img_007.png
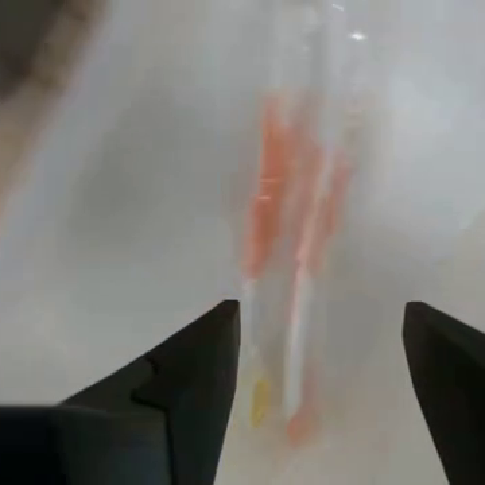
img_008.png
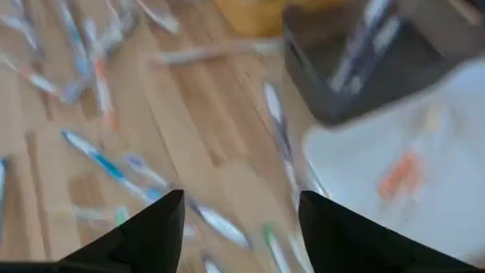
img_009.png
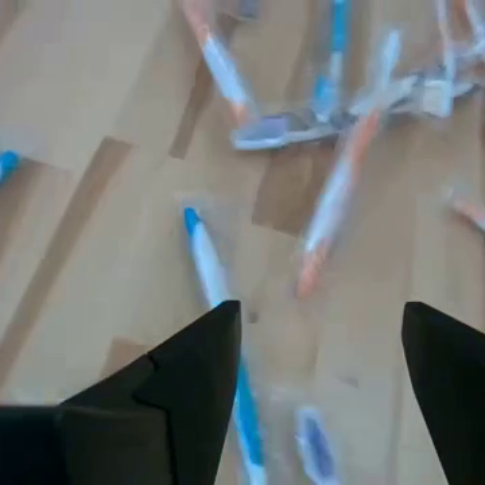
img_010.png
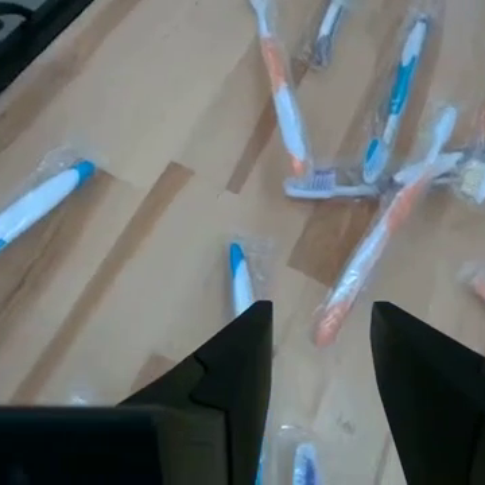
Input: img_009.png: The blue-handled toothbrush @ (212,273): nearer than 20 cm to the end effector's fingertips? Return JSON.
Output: {"estimate": true}
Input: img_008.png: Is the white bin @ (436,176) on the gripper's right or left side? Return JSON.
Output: {"estimate": "right"}
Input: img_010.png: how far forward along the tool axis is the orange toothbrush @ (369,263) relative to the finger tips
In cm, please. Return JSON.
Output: {"estimate_cm": 13.9}
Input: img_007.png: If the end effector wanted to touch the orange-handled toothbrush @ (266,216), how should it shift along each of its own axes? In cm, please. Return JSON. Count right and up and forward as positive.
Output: {"right_cm": -1.6, "up_cm": 1.1, "forward_cm": 5.3}
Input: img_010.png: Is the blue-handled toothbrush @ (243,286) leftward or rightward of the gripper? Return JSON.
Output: {"estimate": "left"}
